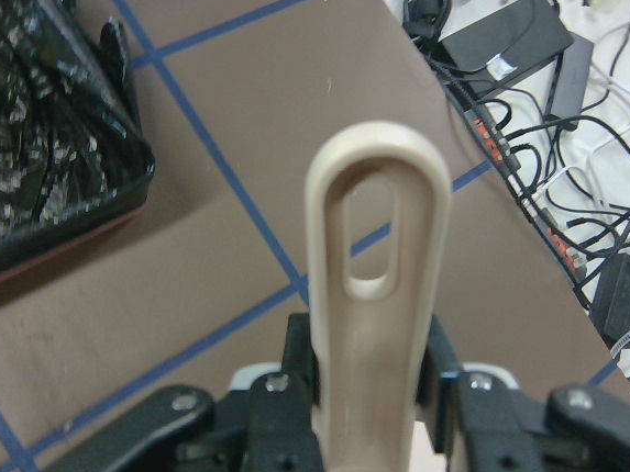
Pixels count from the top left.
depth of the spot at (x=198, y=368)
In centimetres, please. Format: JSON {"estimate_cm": 40.6}
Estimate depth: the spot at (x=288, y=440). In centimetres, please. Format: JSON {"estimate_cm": 8.8}
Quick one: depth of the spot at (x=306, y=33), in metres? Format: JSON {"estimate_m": 0.513}
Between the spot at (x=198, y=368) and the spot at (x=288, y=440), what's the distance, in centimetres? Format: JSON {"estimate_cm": 33.7}
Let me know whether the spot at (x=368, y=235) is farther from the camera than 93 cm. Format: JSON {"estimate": false}
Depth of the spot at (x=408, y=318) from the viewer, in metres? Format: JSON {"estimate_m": 0.134}
